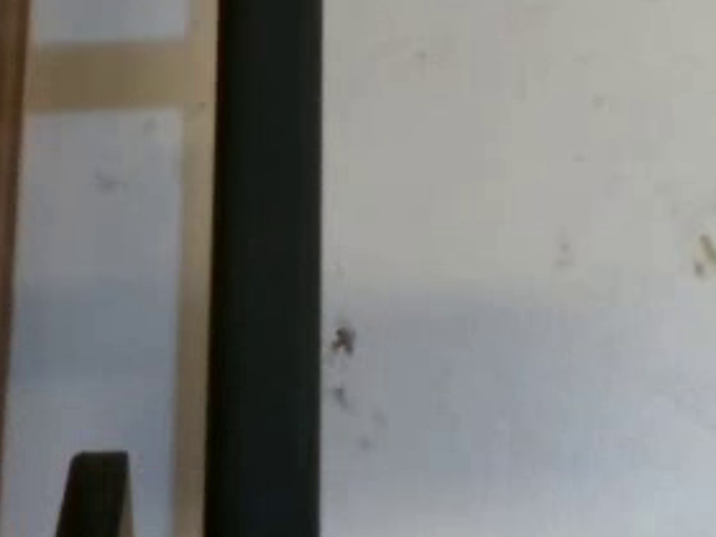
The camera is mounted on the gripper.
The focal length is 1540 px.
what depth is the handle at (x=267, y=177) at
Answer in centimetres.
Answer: Depth: 20.6 cm.
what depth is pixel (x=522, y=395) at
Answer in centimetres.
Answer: Depth: 26.9 cm.
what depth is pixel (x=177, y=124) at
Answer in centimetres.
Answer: Depth: 28.6 cm.
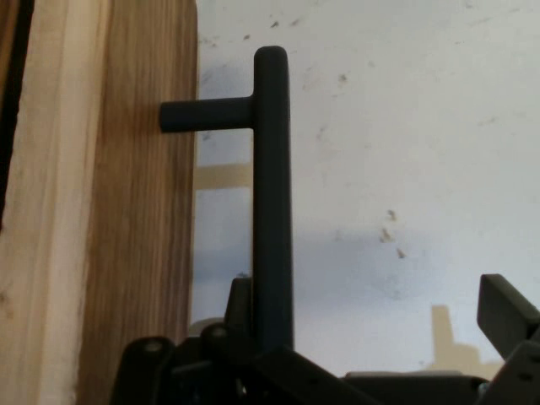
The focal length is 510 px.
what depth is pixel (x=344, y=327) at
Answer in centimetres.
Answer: Depth: 24.9 cm.
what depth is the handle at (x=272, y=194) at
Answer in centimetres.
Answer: Depth: 19.1 cm.
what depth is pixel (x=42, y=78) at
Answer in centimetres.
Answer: Depth: 15.1 cm.
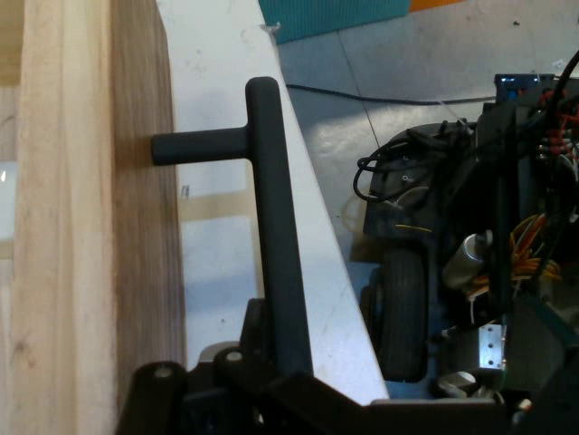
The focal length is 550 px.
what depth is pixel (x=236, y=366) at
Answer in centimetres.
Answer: Depth: 12.5 cm.
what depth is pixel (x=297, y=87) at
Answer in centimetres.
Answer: Depth: 94.9 cm.
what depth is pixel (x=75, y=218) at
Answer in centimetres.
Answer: Depth: 14.4 cm.
